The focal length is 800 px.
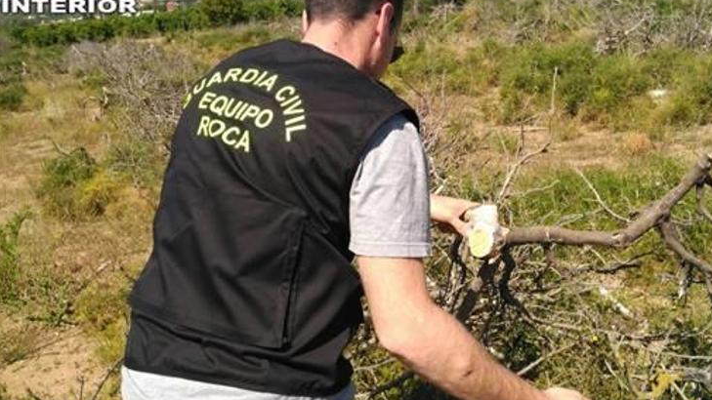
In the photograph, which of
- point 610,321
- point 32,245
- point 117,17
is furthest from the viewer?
point 117,17

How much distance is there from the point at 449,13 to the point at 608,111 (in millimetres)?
10731

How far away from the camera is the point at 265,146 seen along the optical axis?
1.33m

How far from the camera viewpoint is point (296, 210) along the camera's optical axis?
4.35 feet

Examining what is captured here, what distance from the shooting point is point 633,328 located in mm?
2758

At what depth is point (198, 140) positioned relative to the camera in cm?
146

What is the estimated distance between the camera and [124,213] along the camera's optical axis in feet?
21.5

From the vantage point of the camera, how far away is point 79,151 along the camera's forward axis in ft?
26.4

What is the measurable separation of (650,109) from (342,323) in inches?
288

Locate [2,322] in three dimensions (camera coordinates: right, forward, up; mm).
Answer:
(-2082, 4781, -722)

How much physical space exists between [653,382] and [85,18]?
32097mm

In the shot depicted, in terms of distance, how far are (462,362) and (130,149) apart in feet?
22.8

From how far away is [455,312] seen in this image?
2384 mm

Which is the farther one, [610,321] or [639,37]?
[639,37]

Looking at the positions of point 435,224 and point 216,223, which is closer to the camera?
point 216,223

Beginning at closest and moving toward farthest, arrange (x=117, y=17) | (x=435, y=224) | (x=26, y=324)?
1. (x=435, y=224)
2. (x=26, y=324)
3. (x=117, y=17)

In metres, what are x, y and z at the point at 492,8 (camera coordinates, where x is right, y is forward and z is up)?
(2.91, 16.90, 4.08)

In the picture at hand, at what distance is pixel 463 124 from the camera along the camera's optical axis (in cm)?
775

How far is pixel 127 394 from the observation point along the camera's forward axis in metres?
1.54

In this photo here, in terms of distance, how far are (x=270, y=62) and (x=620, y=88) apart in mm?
7988

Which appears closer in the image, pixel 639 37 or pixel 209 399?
pixel 209 399

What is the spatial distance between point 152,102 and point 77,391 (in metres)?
3.79

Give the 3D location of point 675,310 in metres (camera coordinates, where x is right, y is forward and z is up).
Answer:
(1.26, 3.11, -0.44)
